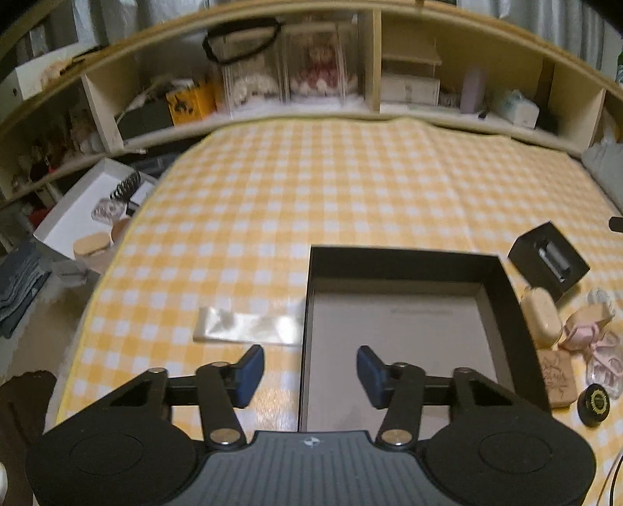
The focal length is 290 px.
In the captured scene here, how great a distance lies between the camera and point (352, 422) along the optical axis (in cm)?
23.0

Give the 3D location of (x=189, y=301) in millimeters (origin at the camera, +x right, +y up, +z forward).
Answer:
(-136, -19, 308)

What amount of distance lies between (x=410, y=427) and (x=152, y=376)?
8.2 centimetres

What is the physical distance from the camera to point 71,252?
1.530 feet

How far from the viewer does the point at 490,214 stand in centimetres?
39.6

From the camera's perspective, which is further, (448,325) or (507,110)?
(507,110)

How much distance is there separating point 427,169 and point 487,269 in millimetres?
256

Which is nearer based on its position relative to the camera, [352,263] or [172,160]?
[352,263]

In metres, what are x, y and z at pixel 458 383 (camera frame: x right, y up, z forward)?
(0.047, -0.032, 0.081)

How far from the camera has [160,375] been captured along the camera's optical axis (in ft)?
0.280

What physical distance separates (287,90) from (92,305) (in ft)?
2.112

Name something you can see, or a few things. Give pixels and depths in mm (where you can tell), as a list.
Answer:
- beige oval case (542, 316): 251 mm
- white tray (65, 217): 491 mm
- round black tin (593, 401)
- clear plastic sleeve (249, 323)
- small black box (549, 260): 318 mm
- yellow checked cloth (311, 187): 428 mm

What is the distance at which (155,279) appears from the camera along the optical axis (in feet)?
1.065

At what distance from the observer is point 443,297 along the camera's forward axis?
30.9 cm

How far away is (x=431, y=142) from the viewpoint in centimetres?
50.0

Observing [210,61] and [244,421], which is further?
[210,61]

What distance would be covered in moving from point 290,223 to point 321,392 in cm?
22.4

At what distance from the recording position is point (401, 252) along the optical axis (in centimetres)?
26.9
